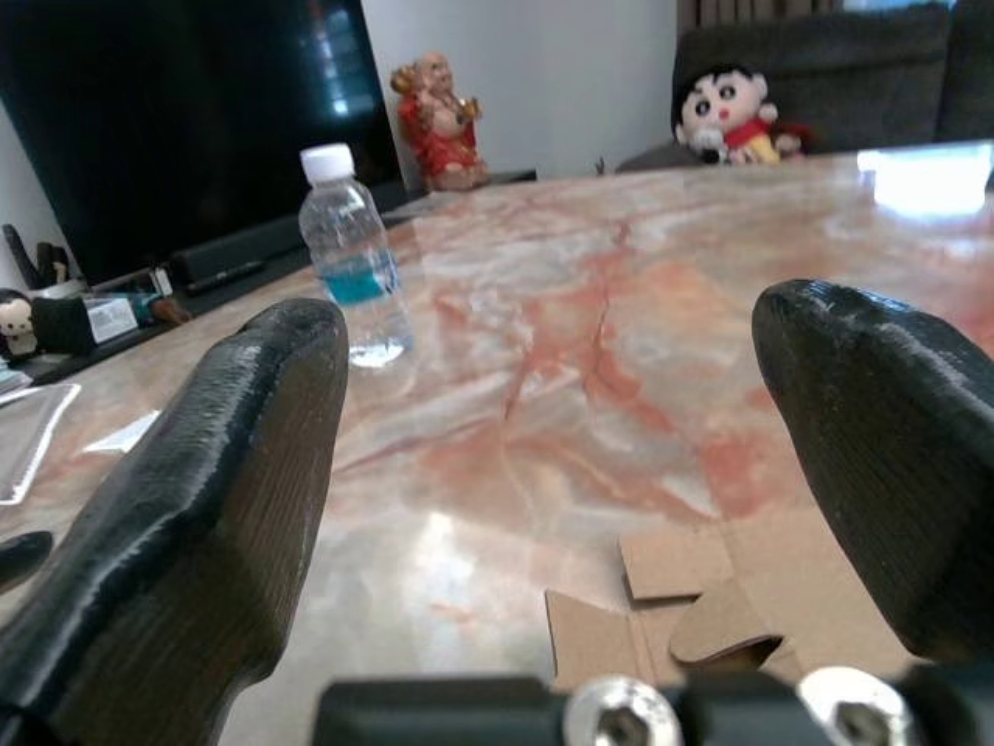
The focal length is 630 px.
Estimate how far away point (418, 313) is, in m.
0.505
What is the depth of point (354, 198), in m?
0.389
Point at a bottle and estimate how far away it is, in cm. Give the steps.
Location: (344, 232)
Edge pixels: (312, 149), (392, 361)
Span in pixels = sqrt((392 - 312)^2 + (361 - 149)^2) = 227 px
Actual span ≈ 14.0 cm
Depth = focal length * actual span / span in pixels = 630 * 14.0 / 227 = 38.9 cm
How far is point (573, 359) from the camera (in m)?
0.374
